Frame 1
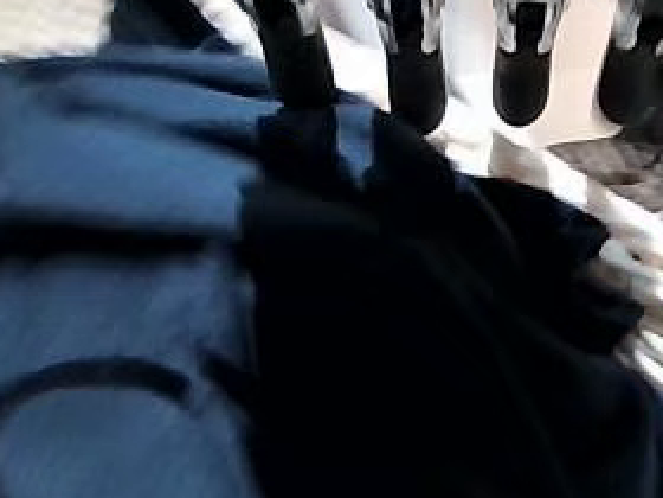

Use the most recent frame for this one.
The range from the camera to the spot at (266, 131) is 16 cm.
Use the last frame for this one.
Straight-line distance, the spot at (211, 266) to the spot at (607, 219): 9 cm.
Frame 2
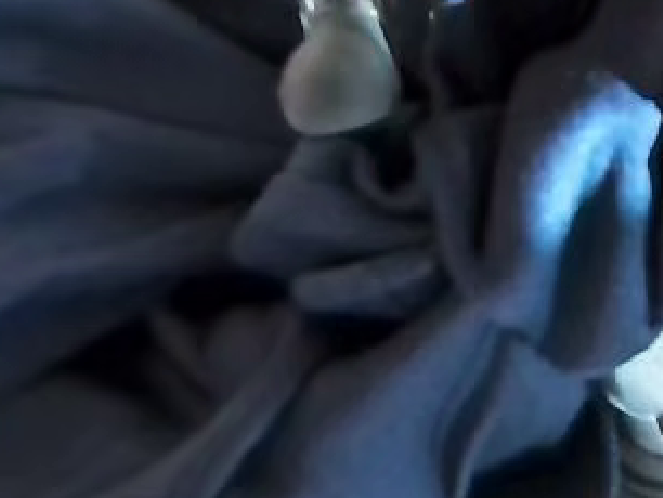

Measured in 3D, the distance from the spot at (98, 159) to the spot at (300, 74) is 4 cm.
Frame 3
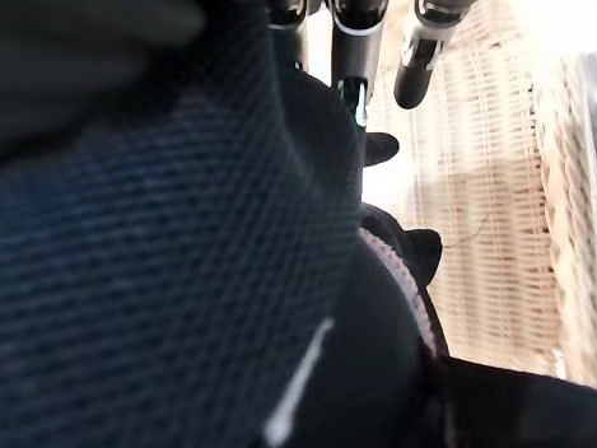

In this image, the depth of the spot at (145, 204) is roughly 5 cm.
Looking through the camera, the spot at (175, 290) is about 5 cm away.
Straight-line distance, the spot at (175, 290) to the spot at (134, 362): 1 cm.
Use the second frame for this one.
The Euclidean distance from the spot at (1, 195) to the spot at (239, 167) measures 4 cm.
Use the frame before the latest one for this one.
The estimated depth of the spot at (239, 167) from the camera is 14 cm.
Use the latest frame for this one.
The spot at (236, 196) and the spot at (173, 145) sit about 1 cm from each other.
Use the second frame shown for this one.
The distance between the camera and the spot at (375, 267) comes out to 11 cm.
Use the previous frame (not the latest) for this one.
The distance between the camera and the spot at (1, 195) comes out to 14 cm.
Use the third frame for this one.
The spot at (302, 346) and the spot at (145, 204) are 3 cm apart.
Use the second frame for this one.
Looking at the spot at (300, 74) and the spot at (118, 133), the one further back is the spot at (118, 133).
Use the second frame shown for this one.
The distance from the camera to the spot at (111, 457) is 13 cm.
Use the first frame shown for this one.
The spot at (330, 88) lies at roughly 16 cm from the camera.
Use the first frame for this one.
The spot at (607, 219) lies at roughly 17 cm from the camera.
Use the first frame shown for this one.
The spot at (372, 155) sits 16 cm from the camera.
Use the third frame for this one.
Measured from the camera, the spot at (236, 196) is 5 cm away.
